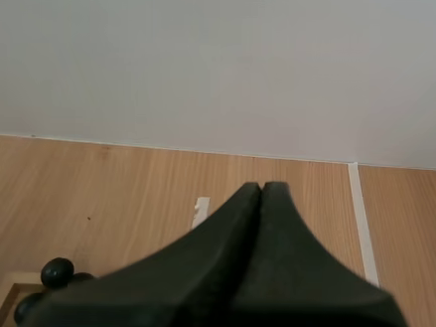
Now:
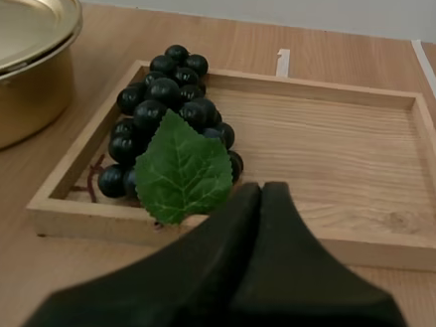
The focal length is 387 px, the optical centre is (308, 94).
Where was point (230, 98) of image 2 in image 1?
hidden
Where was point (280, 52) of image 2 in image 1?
[198, 203]
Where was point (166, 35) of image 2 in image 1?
[65, 184]
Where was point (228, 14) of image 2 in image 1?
[143, 141]
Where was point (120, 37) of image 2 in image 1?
[7, 195]
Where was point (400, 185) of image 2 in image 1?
out of view
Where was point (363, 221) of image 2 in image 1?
out of view
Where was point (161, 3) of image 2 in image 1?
[63, 131]
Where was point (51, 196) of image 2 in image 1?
out of view
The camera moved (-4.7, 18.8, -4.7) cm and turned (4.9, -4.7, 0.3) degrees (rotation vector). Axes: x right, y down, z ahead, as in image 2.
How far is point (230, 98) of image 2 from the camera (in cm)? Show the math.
Match in image 1: hidden, so can't triangulate
Depth ≈ 33.8 cm
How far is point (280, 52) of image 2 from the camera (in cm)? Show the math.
Match in image 1: (198, 203)
Lens distortion: small
Corrected for the turn = (198, 203) rotated by (-4.9, 4.7, -0.3) degrees = (230, 238)
Shift in y = 238 − 52 = 186 px
Pixels from centre = 238 − 94 = 144 px
Depth = (focal length × move down − pixels from centre × move ahead) ÷ shift = (387 × 18.8 − 144 × (-4.7)) ÷ 186 = (7275.6 − (-676.8)) ÷ 186 = 7952.4 ÷ 186 = 42.8 cm
